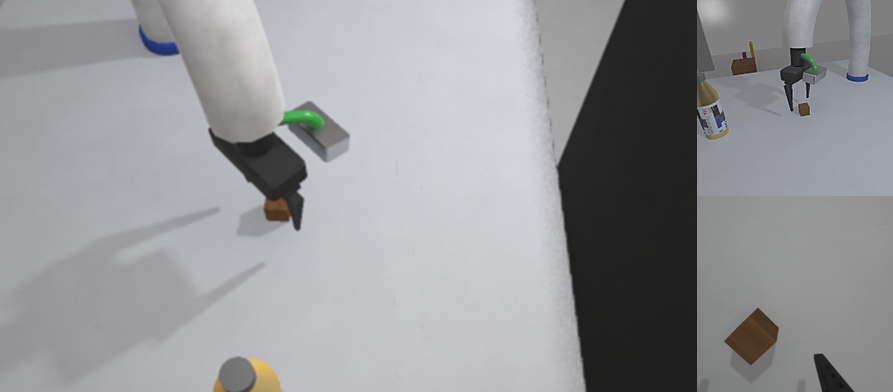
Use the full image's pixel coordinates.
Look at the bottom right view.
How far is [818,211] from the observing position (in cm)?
12.4

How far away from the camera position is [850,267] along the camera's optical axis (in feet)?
0.433

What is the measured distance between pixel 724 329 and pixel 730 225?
0.096 meters

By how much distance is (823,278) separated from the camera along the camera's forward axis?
0.132 meters

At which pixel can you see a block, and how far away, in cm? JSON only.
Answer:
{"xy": [753, 337], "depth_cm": 10.6}

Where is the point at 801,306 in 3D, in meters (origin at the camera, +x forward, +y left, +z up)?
(0.134, -0.007, -0.012)

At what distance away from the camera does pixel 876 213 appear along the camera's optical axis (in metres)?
0.127

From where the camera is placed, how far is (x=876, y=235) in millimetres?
129

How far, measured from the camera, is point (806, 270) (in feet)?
0.427

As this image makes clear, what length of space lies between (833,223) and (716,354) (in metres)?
0.167

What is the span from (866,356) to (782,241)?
0.142m

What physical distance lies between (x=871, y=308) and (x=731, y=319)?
5.42 inches

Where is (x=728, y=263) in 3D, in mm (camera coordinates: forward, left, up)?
(126, 60, 27)

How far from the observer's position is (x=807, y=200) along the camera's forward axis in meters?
0.122

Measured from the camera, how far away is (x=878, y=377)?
0.149 metres
